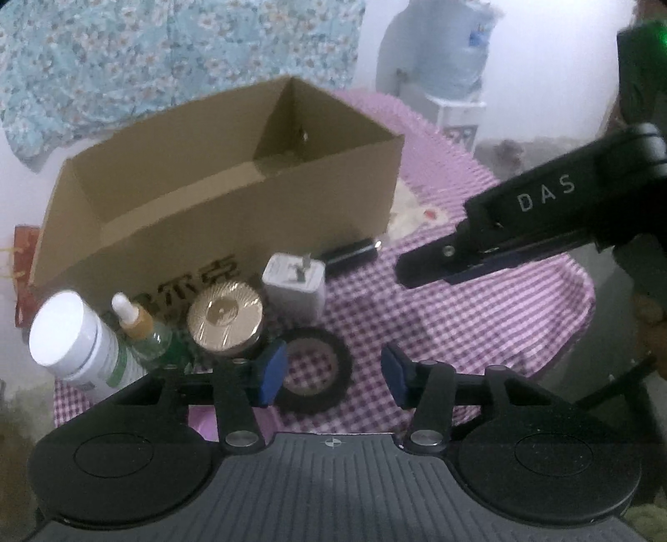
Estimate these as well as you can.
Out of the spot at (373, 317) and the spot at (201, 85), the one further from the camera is the spot at (201, 85).
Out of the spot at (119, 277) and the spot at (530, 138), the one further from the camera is the spot at (530, 138).
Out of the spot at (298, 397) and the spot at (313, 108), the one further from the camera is the spot at (313, 108).
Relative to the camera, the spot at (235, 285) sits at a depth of 20.9 cm.
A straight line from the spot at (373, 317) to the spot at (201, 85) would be 89.4 cm long.
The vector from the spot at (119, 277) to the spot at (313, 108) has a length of 27.8 cm.
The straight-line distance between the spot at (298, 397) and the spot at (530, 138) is 211.5 cm.
